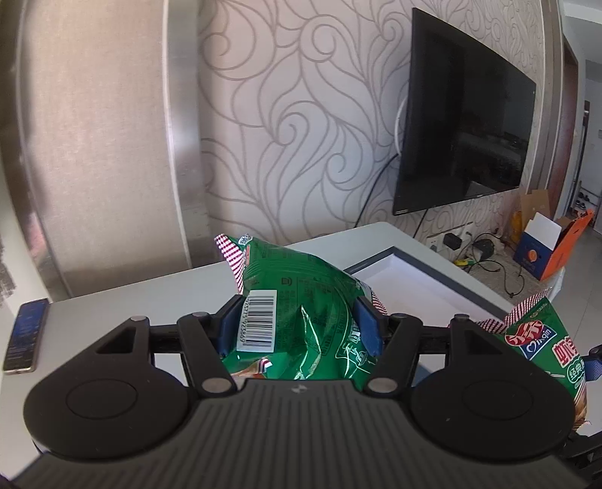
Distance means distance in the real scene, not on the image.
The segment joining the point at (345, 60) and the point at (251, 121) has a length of 26 cm.
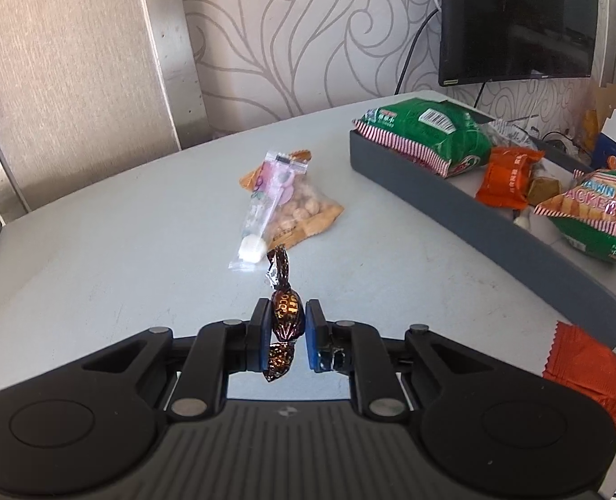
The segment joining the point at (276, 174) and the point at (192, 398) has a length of 21 cm.
